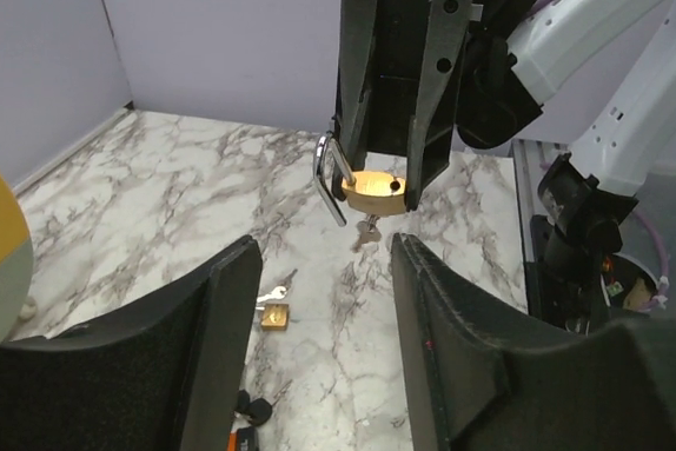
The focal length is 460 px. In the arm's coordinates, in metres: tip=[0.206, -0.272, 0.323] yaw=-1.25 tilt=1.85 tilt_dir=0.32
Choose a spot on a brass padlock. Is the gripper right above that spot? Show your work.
Brass padlock: at (375, 193)
Spot straight below the gripper: below the image
Gap right in the image: about 0.020 m
Gap up in the image: about 0.061 m
Image right, in the arm's axes = (cos(yaw), sin(yaw)) = (cos(-1.25), sin(-1.25)) = (0.315, -0.949)
Image up, in the arm's axes = (-sin(yaw), cos(yaw)) = (0.949, 0.315)
Move = gap right * image right + gap up * image up = 0.020 * (0.315, -0.949) + 0.061 * (0.949, 0.315) = (0.064, 0.000) m
Target = tip + move = (0.206, -0.272) + (0.064, 0.000) = (0.270, -0.272) m
Distance to move = sqrt(0.064^2 + 0.000^2) = 0.064 m
Lined up (within 0.02 m)? 0.064 >= 0.02, so no
